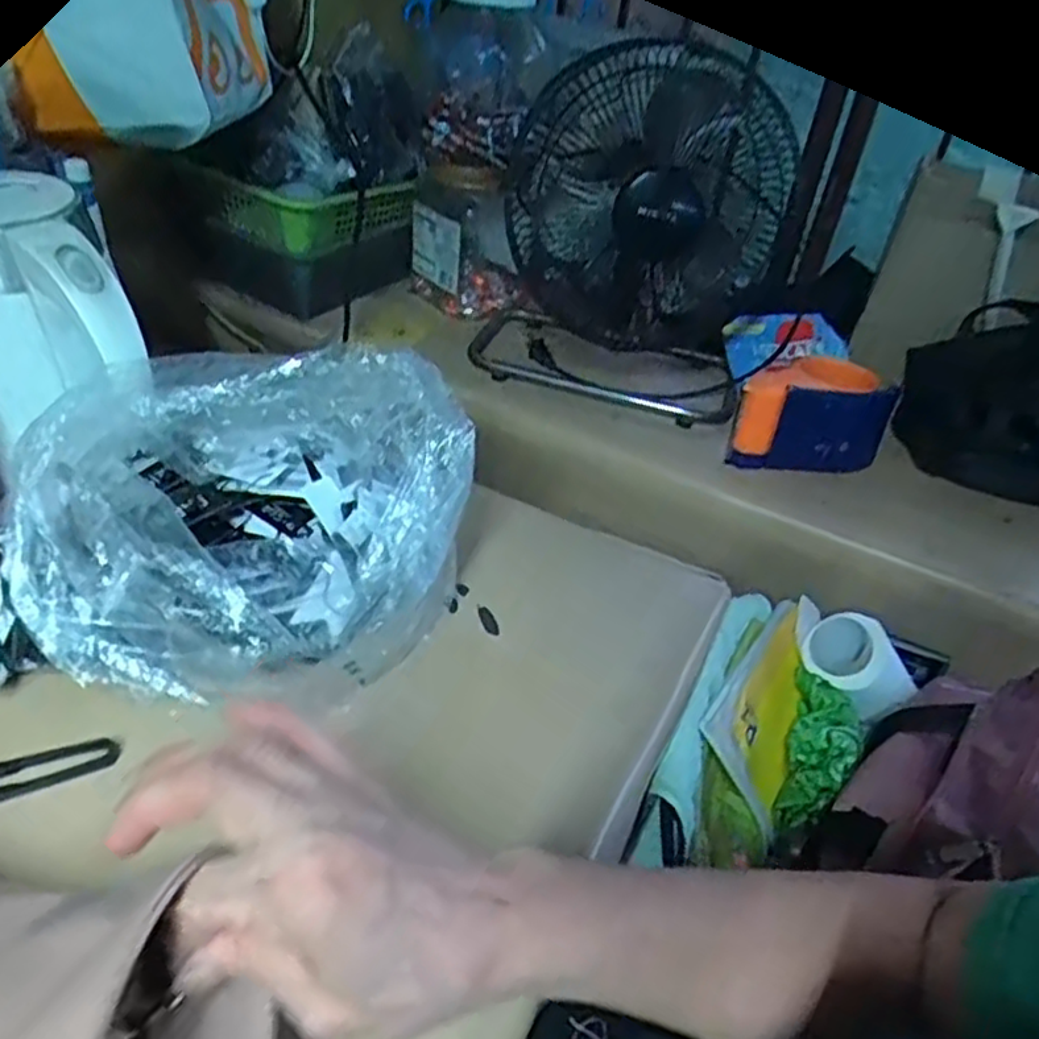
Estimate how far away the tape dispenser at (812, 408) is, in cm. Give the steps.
Edge pixels: (735, 414), (891, 414)
Actual size ~ 14.8 cm
Size in pixels = 891 - 735 = 156 px
Focal length ~ 810 px
Depth = focal length * actual size / size in pixels = 810 * 14.8 / 156 = 76.8 cm
